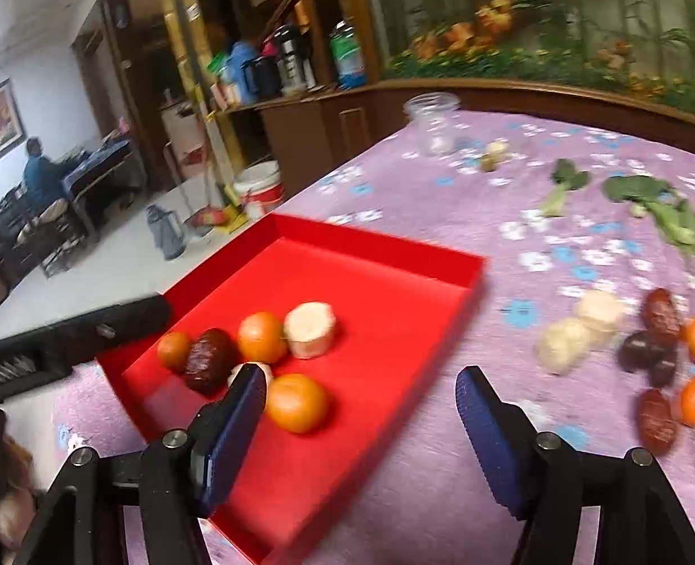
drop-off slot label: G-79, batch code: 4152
Is the dark red date near x=207, y=361 less than 11 centimeters out from the lens? True or false?
False
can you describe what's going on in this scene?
a dark two-fingered gripper is reaching over a table with a purple flowered cloth, where a shallow red box holds a few small food items. more food and some green leaves are spread on the cloth to the right. behind it there's a room with a shelf of bottles, a bucket on the floor and a person sitting far off on the left.
camera distance: point x=541, y=67 less than point x=486, y=401? True or false?
False
More than 54 centimeters between the camera and point x=522, y=31? True or false?
True
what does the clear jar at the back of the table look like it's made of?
it looks like it's made of clear plastic or glass.
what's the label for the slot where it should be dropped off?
it's G-79
